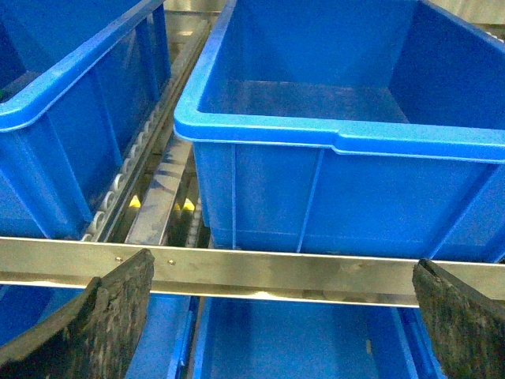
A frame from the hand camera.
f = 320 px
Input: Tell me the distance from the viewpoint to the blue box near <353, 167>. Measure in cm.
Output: 24.1 cm
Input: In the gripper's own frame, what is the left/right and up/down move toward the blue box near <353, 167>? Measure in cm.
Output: right 6.8 cm and down 3.4 cm
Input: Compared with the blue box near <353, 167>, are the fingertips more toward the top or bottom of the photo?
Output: bottom
